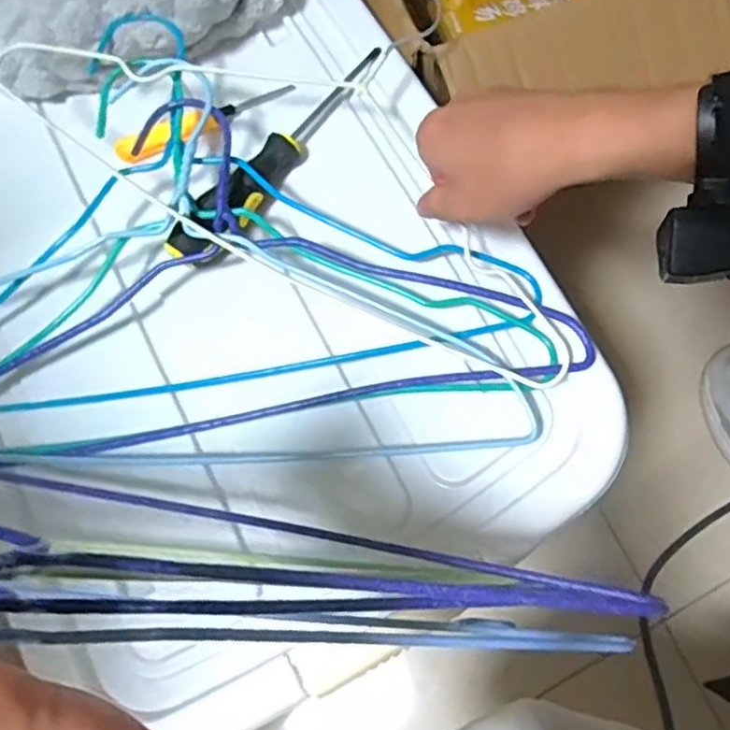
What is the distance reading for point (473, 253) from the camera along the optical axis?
17.23 inches

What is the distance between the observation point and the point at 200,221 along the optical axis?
1.468 feet

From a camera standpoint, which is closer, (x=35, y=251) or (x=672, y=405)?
(x=35, y=251)

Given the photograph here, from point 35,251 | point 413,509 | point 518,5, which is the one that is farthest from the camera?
point 518,5

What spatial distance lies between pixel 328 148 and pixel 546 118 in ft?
0.71

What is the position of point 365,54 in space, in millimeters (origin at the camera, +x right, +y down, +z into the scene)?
(3, -230, 501)

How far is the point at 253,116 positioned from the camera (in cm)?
50.4

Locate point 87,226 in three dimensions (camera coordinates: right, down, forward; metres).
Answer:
(-0.181, -0.096, 0.503)

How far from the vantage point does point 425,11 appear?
0.73 m

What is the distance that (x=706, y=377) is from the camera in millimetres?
680

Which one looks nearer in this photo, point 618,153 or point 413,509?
point 618,153

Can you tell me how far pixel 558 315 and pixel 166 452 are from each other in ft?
0.82

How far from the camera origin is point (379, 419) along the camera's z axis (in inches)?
17.08

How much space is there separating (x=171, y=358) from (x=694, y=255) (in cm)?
32.3

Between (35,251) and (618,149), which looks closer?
(618,149)

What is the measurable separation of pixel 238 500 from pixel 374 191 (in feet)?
0.72

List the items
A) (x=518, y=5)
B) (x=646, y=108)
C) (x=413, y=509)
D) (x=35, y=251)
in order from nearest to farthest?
(x=646, y=108)
(x=413, y=509)
(x=35, y=251)
(x=518, y=5)

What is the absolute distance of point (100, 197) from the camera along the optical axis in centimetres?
50.4

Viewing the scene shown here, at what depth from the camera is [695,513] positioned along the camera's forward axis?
0.71 meters

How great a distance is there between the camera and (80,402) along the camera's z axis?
465 mm

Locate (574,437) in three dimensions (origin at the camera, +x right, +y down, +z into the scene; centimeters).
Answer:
(12.7, 4.3, 40.5)

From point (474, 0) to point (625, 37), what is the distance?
26.2 cm

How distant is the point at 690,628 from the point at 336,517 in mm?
412
